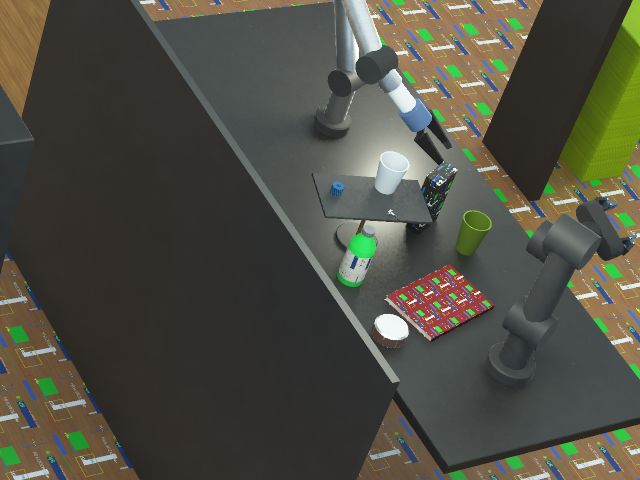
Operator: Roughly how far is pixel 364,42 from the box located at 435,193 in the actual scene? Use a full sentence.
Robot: The real-world distance between pixel 364,42 and the box located at 435,193 is approximately 0.41 meters.
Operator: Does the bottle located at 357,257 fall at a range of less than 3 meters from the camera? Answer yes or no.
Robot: no
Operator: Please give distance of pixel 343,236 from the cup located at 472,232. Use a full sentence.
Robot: Measured in 3D, the distance from pixel 343,236 to the cup located at 472,232 is 0.32 meters.
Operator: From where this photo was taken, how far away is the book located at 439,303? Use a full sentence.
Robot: The distance between the lens and the book located at 439,303 is 5.19 meters.
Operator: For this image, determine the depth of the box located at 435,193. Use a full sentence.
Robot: The image puts the box located at 435,193 at a depth of 5.29 meters.
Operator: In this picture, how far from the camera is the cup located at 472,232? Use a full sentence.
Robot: The cup located at 472,232 is at a depth of 5.31 meters.
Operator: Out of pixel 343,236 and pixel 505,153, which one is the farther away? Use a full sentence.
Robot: Of pixel 343,236 and pixel 505,153, the one farther from the camera is pixel 505,153.
